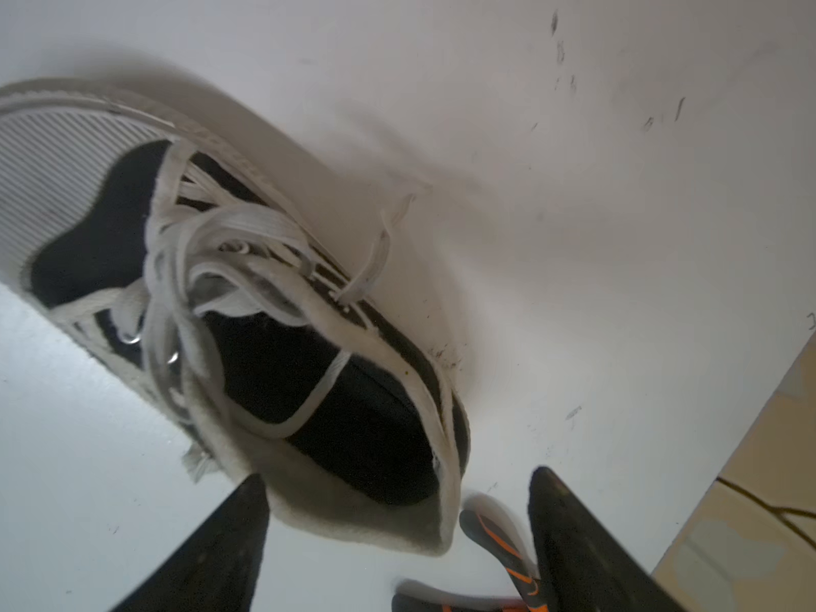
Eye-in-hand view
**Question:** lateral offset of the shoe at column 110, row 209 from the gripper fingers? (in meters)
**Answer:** left 0.107

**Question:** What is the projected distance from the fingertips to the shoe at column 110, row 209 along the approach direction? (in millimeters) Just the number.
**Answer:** 66

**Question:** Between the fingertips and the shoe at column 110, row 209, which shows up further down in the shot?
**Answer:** the fingertips

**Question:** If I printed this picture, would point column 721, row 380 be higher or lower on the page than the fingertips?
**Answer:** higher

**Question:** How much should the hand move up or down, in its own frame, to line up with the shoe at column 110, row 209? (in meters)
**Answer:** up 0.059

